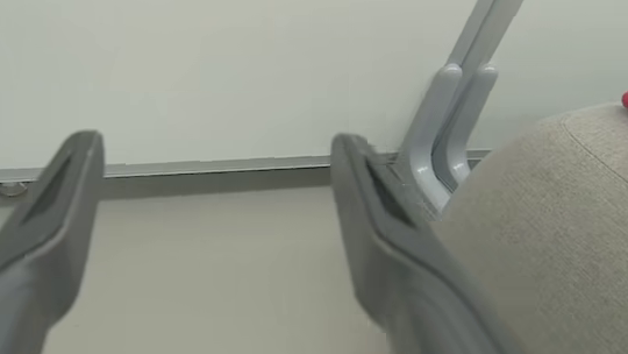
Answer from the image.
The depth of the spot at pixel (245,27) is 0.622 m.
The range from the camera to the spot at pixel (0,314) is 0.066 m.
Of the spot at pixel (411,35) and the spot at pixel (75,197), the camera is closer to the spot at pixel (75,197).
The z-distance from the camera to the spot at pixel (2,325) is 0.066 m.
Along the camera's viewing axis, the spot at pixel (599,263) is 0.486 m out.
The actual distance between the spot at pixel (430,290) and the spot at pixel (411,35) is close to 0.701 m.
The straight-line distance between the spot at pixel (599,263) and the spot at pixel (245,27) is 0.395 m.
